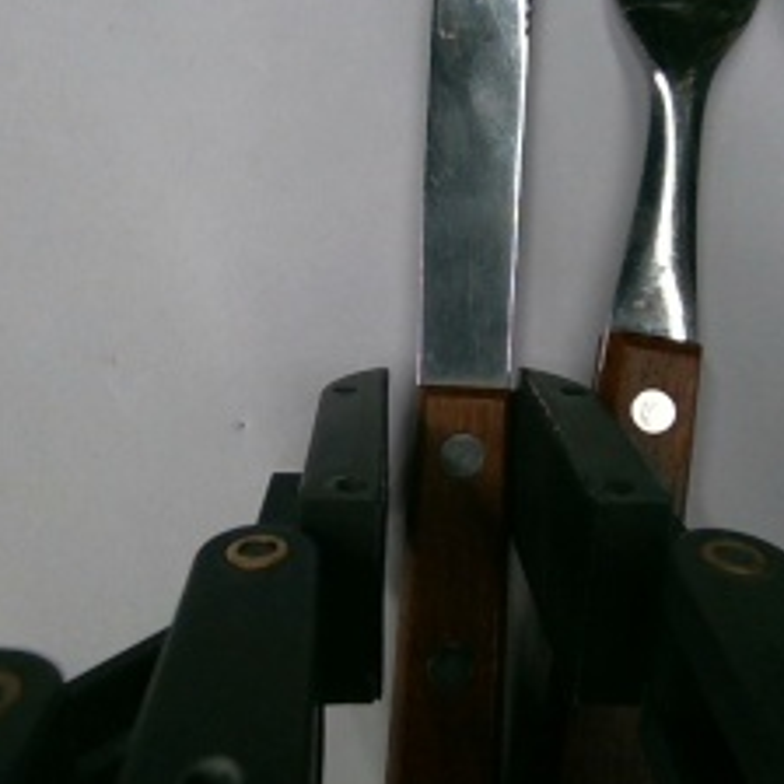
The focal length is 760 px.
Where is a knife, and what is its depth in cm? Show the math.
Location: (453, 582)
Endpoints: (418, 372), (512, 377)
Size in the image = sqrt((512 - 418)^2 + (377 - 372)^2) = 94 px
Physical size: about 1.1 cm
Depth = focal length * physical size / size in the image = 760 * 1.1 / 94 = 8.9 cm
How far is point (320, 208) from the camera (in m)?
0.111
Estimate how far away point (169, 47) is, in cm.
11.4
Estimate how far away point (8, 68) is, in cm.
11.4
